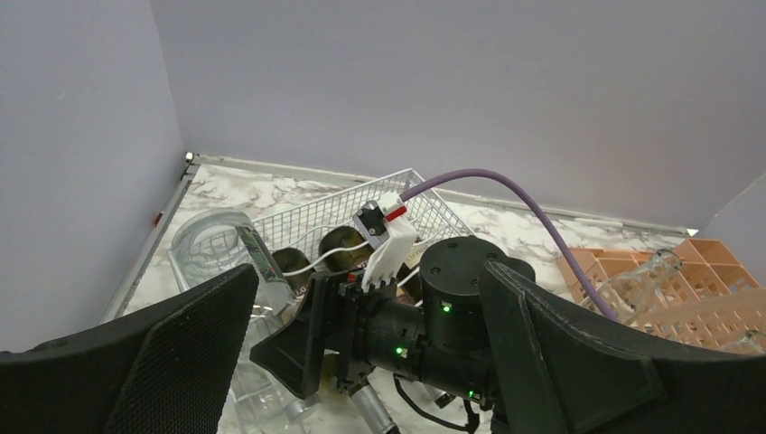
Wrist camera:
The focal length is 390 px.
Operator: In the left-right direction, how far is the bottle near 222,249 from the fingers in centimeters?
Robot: 17.3 to the left
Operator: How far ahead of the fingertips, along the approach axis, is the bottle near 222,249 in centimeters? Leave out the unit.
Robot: 17.6
